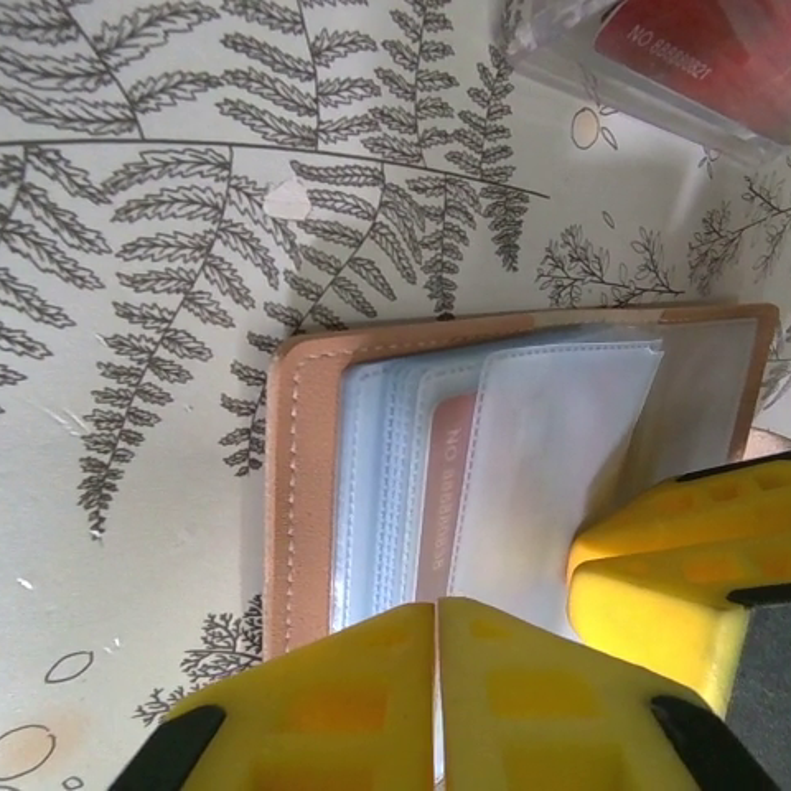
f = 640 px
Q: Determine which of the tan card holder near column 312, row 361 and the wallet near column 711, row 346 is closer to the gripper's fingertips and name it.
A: The tan card holder.
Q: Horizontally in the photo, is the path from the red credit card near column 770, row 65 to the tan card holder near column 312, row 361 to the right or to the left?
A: Left.
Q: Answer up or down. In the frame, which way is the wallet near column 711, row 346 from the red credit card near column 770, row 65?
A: Down.
